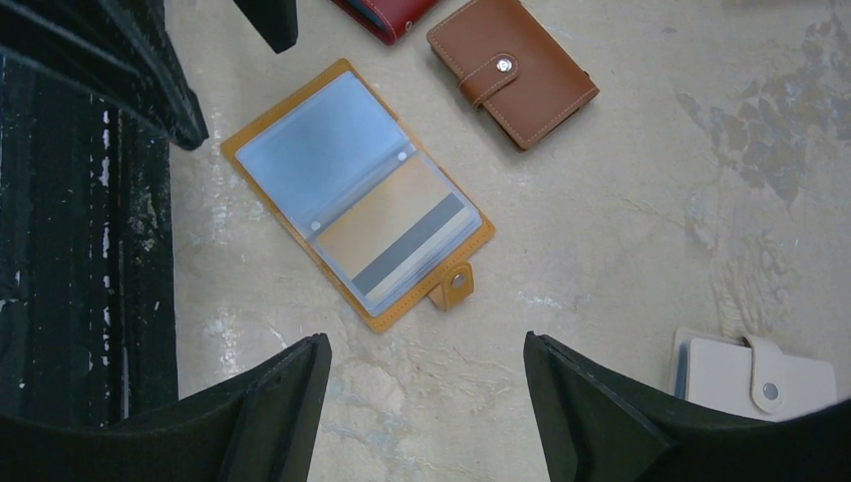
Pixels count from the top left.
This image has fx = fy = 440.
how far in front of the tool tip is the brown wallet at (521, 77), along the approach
0.207 m
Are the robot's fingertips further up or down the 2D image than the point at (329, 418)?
up
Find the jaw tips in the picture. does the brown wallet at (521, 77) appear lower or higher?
higher
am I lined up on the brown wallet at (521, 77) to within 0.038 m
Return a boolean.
false
